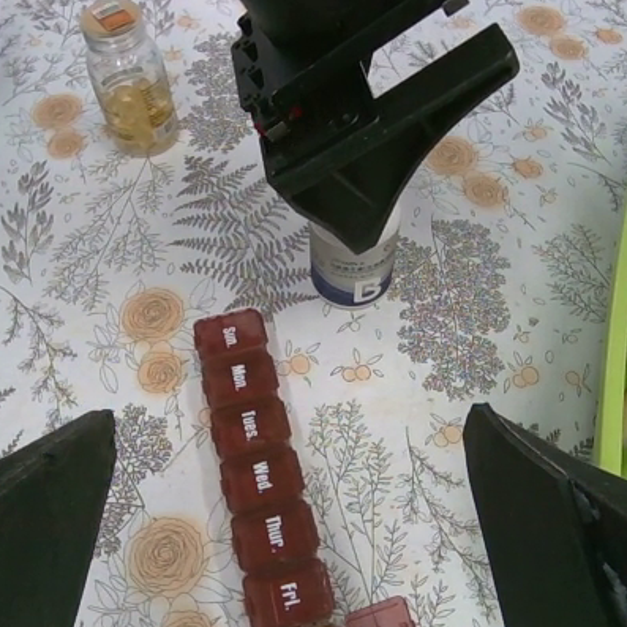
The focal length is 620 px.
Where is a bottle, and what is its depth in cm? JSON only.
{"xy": [125, 62], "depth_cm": 39.3}
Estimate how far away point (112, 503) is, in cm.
32.8
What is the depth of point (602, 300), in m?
0.378
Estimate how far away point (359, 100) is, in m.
0.231
